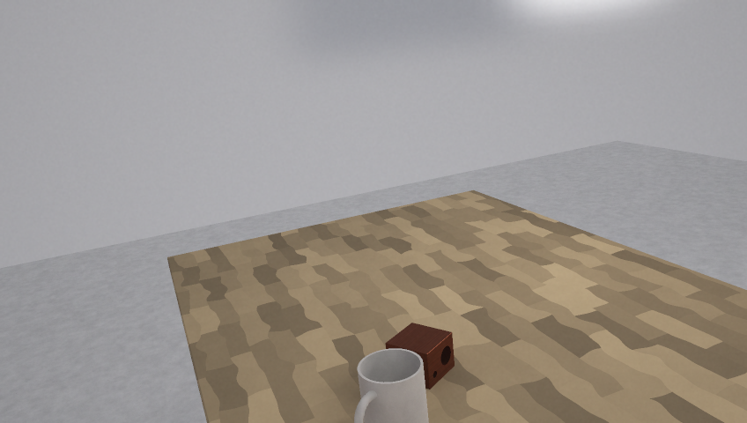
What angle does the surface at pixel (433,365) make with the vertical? 0°
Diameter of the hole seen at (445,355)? 26 mm
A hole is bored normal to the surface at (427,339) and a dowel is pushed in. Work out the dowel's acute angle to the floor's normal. 0°
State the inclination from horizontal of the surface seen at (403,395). 90°
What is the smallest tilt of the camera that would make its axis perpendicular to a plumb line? 16°
